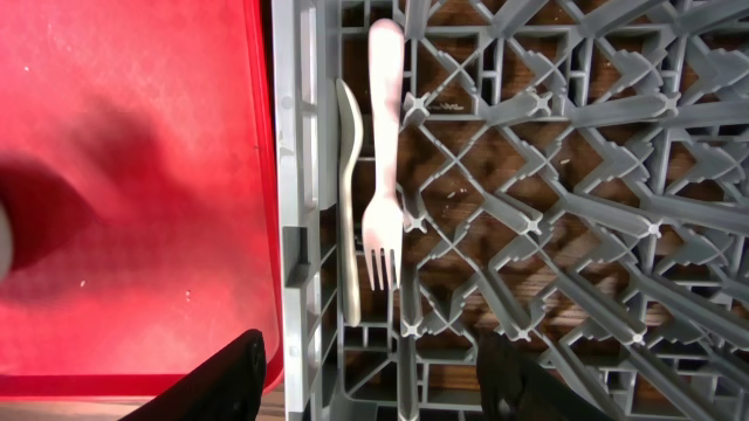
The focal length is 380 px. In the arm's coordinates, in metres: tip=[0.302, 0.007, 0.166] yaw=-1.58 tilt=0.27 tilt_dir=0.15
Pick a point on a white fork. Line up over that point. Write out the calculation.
White fork: pixel (383, 214)
Spot straight below the gripper: (382, 232)
Gap right in the picture ≈ 0.001 m
Gap up in the picture ≈ 0.011 m
Picture right, in the arm's axes = (cos(yaw), sin(yaw)) = (cos(-1.58), sin(-1.58)) = (-0.009, -1.000)
Picture up, in the arm's axes = (-sin(yaw), cos(yaw)) = (1.000, -0.009)
Move = gap right · picture right + gap up · picture up = 0.001 · (-0.009, -1.000) + 0.011 · (1.000, -0.009) = (0.011, -0.001) m
Goal = tip + move = (0.302, 0.007) + (0.011, -0.001) = (0.313, 0.006) m
Distance to move = √(0.011² + (-0.001)²) = 0.011 m
Lined up already (within 0.02 m)? 0.011 < 0.02, so yes
